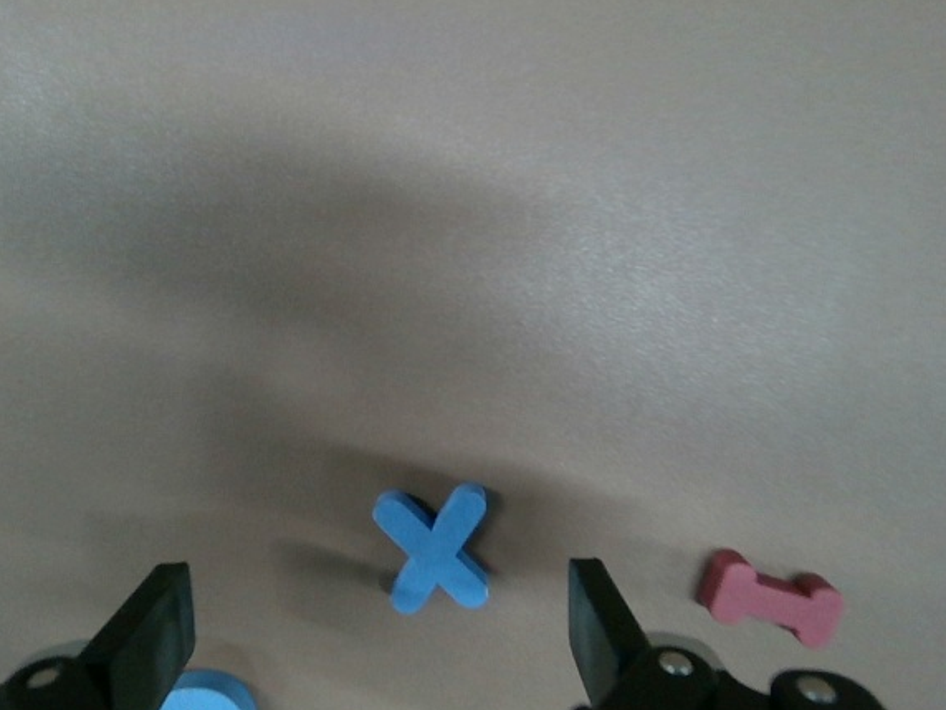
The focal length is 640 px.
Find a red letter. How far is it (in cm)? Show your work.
Position in the image: (771, 596)
Endpoints: (700, 578), (840, 618)
Apparent size = √((840 - 700)² + (618 - 578)²) = 146 px
Physical size ≈ 3.5 cm
Depth = focal length · physical size / apparent size = 640 · 3.5 / 146 = 15.3 cm
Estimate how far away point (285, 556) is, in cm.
17.3
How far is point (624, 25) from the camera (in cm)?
15.3
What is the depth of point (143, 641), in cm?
12.3
